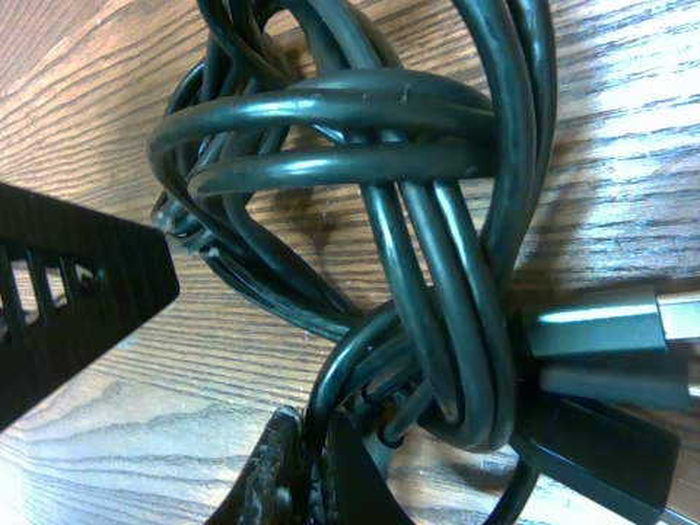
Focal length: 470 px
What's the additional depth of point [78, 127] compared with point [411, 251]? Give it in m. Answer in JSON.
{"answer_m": 0.144}
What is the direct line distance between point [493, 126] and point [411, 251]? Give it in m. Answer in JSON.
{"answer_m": 0.022}
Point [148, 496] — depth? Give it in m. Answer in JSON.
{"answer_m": 0.214}
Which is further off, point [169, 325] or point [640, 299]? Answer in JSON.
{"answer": "point [169, 325]"}
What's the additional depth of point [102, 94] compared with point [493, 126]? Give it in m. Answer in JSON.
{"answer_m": 0.129}
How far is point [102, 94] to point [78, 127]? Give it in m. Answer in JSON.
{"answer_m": 0.029}
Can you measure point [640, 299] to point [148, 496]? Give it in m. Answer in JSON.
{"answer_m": 0.220}
